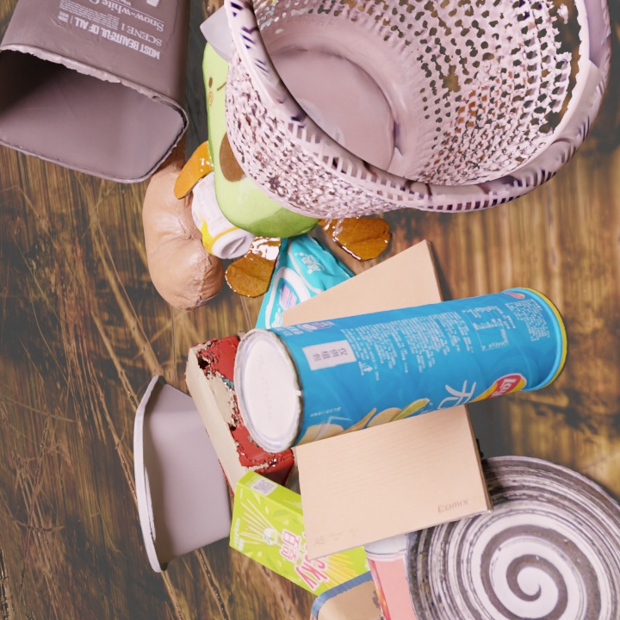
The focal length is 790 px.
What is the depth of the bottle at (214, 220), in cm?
83.4
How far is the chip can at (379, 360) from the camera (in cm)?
48.7
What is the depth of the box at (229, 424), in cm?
84.8
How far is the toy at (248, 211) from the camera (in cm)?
67.8
